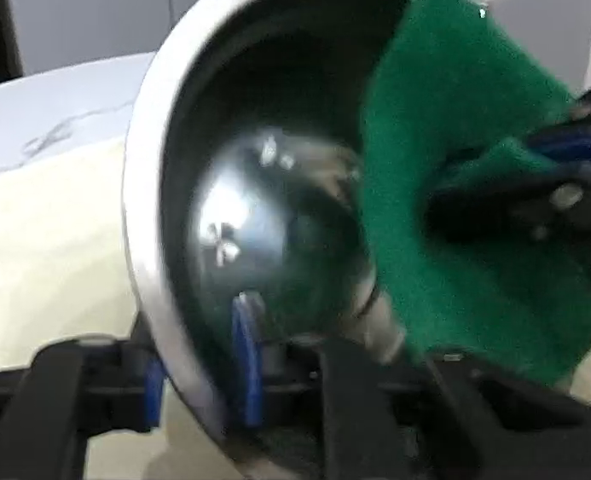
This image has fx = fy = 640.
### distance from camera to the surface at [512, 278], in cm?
Depth: 18.9 centimetres.

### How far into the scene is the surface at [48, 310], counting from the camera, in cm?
22.7 centimetres or so.

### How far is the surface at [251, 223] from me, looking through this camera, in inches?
7.1 inches or so.

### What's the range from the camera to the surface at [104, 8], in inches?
It's 66.0 inches away.

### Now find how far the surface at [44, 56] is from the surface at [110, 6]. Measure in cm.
~24.2 centimetres

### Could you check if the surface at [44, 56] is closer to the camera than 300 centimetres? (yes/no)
yes

